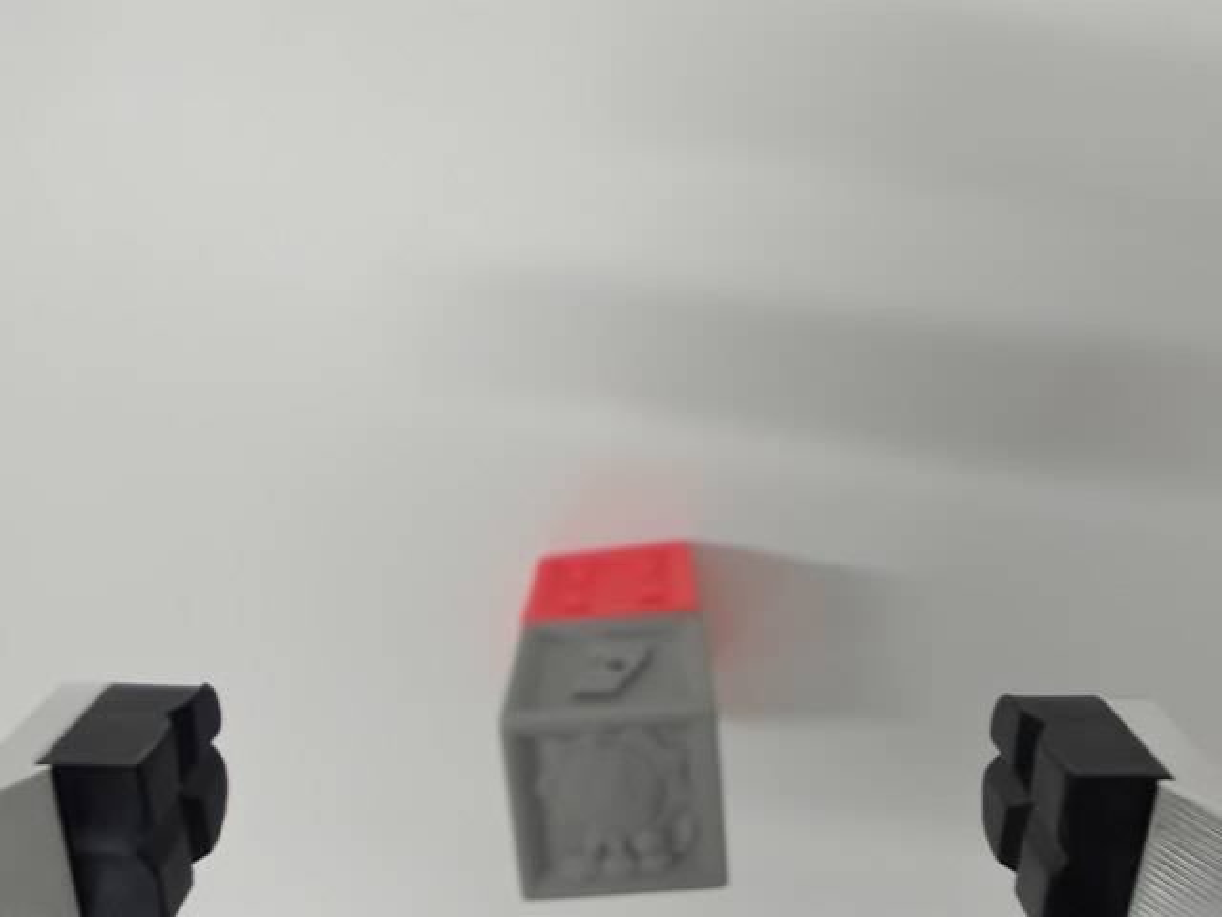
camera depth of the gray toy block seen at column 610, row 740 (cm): 24
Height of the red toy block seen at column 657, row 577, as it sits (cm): 5
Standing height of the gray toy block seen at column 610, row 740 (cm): 11
